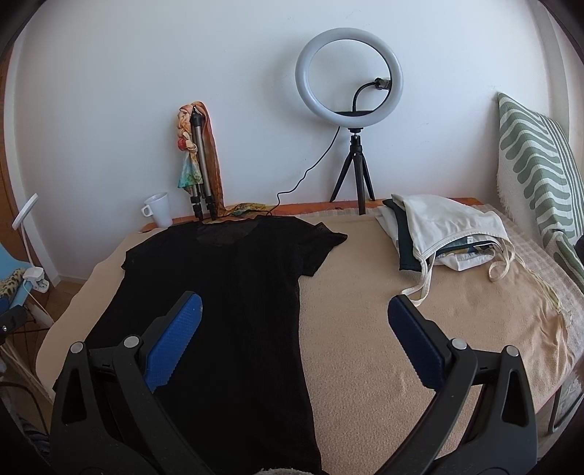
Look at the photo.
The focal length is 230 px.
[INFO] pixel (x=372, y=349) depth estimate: 232 mm
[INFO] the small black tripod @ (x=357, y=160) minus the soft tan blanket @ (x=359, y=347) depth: 286 mm
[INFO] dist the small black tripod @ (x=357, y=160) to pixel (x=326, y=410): 515 mm
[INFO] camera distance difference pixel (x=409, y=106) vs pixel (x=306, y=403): 321 mm
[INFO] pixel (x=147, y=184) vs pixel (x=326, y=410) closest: Pixel (x=326, y=410)
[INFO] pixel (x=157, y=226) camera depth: 629 mm
